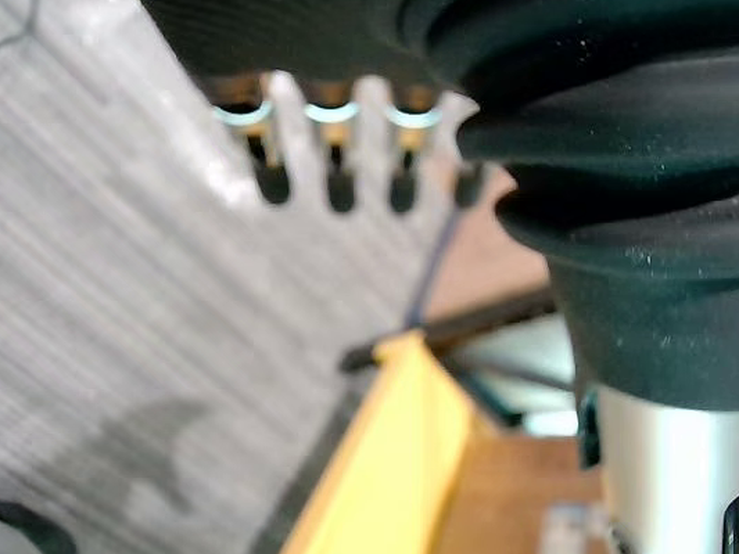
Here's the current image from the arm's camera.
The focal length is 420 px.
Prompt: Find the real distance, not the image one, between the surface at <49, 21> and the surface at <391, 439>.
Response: 30.6 inches

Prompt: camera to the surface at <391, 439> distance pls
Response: 20.9 inches

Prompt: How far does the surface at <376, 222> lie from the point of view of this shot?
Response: 39.1 inches

